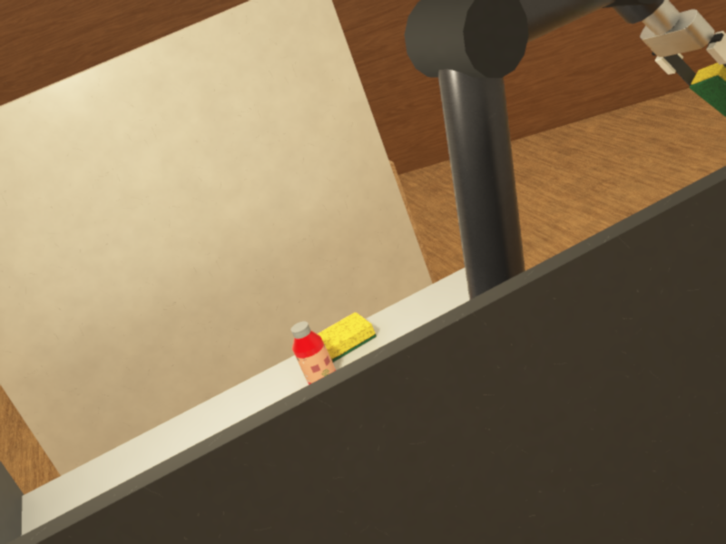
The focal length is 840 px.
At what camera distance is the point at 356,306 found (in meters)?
1.952

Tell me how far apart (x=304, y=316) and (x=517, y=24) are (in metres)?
1.064

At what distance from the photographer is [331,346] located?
1.453 meters

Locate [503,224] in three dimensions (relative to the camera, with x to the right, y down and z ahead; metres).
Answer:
(0.175, -0.059, 1.048)

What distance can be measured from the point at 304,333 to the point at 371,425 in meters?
0.676

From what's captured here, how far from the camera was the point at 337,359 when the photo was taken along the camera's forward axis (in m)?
1.464

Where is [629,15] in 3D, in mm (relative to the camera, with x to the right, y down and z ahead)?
(384, -369, 1210)

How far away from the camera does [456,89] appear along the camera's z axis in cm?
99.5

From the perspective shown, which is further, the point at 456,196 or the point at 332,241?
the point at 332,241

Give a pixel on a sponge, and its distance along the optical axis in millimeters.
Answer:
(347,335), 1466 millimeters

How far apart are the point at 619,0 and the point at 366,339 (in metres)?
0.684

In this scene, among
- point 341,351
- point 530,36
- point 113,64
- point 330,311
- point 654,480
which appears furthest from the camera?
point 330,311

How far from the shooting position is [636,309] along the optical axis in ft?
2.498

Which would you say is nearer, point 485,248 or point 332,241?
point 485,248

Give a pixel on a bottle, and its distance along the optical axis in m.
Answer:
(310, 353), 1.370 m

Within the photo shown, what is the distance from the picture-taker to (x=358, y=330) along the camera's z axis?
146.9cm

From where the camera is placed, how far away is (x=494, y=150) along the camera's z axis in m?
1.016

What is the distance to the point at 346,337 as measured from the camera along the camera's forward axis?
146.2 centimetres

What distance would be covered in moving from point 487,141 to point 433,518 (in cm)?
46.5
